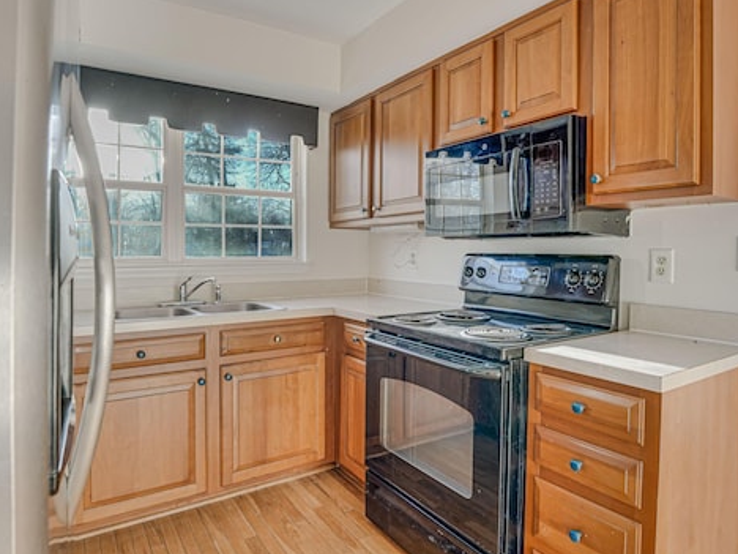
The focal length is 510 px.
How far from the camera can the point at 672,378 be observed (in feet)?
4.24

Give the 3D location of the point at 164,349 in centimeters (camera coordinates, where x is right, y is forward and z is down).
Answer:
(-90, 222, 32)

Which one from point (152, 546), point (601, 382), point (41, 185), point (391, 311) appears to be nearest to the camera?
point (41, 185)

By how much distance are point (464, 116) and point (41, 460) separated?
6.81 ft

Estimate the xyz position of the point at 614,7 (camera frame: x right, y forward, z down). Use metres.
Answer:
(0.79, 1.67, -0.87)

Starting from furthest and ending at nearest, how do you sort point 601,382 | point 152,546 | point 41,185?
1. point 152,546
2. point 601,382
3. point 41,185

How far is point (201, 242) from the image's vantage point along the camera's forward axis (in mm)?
2982

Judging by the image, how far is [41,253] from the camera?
535 millimetres

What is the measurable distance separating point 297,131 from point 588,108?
1.85m

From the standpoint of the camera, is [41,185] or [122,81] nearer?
[41,185]

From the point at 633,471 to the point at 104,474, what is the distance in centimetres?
200

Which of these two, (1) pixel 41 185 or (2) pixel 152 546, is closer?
(1) pixel 41 185

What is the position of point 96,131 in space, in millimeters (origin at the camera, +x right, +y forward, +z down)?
(-1442, 2707, -767)

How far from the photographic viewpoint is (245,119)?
2929 millimetres

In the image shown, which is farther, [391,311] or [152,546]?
[391,311]

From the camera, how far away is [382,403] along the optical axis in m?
2.17

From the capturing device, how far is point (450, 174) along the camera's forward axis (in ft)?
7.49

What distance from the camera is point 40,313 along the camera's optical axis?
20.8 inches

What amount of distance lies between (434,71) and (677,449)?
74.4 inches

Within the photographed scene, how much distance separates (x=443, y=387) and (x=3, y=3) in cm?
160

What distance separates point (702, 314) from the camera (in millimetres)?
1712

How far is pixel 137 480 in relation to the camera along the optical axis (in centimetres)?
218

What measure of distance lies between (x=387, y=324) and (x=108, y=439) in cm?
127
